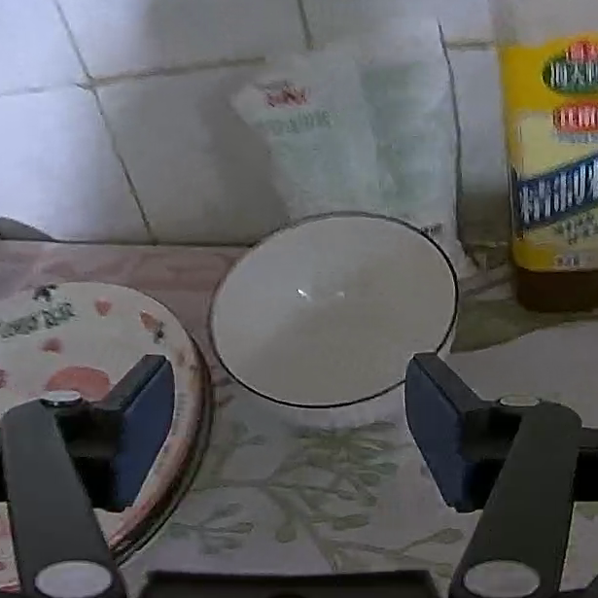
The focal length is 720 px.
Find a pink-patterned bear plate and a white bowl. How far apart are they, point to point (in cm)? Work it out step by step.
Pink-patterned bear plate: pixel (72, 335), depth ≈ 40.9 cm
White bowl: pixel (321, 318), depth ≈ 37.4 cm
Difference in the image plane ≈ 14.6 cm
Depth difference = 40.9 - 37.4 = 3.5 cm
Distance = √(difference in the image plane² + depth difference²) = √(14.6² + 3.5²) = 15.0 cm
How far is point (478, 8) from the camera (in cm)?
35.2
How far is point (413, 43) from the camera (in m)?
0.356
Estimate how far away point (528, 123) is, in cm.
31.5
